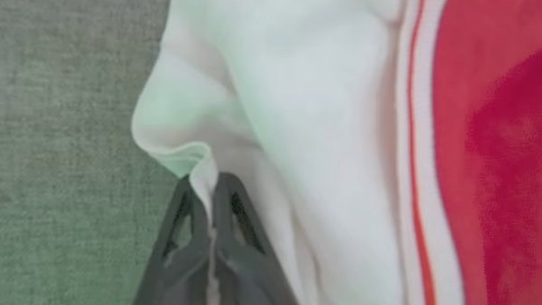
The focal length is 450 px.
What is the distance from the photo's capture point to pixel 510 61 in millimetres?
112

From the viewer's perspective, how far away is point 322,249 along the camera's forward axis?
3.64 inches

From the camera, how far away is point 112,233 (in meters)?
0.10

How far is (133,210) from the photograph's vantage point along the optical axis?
0.326ft

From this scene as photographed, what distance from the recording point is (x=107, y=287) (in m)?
0.10

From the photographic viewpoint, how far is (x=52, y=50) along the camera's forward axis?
9.1cm

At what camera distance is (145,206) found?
10.0 cm

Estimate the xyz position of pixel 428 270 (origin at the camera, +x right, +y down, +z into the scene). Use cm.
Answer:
(3.2, 2.4, 9.8)

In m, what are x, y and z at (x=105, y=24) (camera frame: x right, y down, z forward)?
(-0.037, -0.029, 0.094)

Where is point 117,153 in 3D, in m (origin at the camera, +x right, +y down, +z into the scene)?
(-0.034, 0.000, 0.097)

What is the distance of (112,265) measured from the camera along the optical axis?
100mm

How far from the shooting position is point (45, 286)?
0.10m
